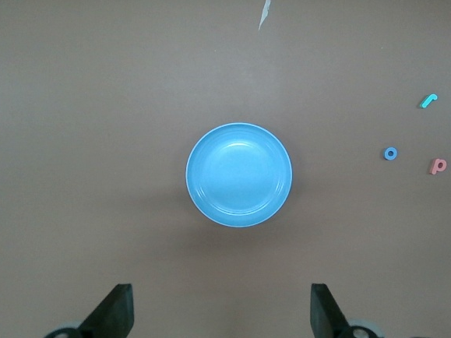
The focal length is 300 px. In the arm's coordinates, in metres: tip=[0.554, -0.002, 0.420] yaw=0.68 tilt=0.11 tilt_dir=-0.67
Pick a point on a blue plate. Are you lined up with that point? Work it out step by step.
Blue plate: pixel (237, 172)
Spot straight below the gripper: (230, 166)
Offset right in the image ≈ 0.013 m
Offset up in the image ≈ -0.011 m
Image right, in the arm's axes = (cos(yaw), sin(yaw)) = (cos(0.68), sin(0.68)) = (0.778, 0.629)
Image up, in the arm's axes = (-sin(yaw), cos(yaw)) = (-0.629, 0.778)
Move = offset right × image right + offset up × image up = 0.013 × (0.778, 0.629) + (-0.011) × (-0.629, 0.778) = (0.017, 0.000) m
New position = tip + move = (0.554, -0.002) + (0.017, 0.000) = (0.571, -0.002) m
Length of the move = √(0.017² + 0.000²) = 0.017 m
Lined up (within 0.02 m)? 0.017 < 0.02, so yes
